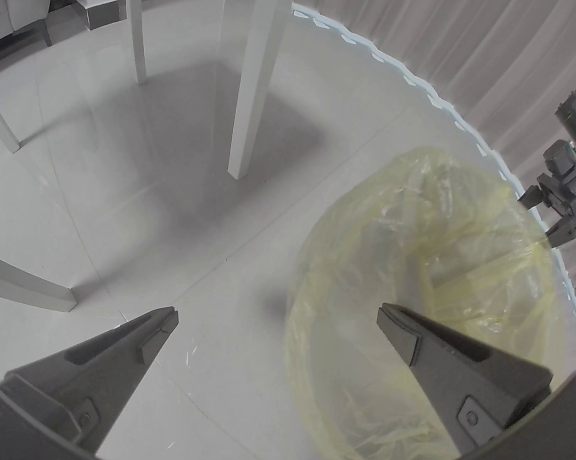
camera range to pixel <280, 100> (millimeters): 499
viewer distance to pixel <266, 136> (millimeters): 431
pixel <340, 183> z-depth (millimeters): 442
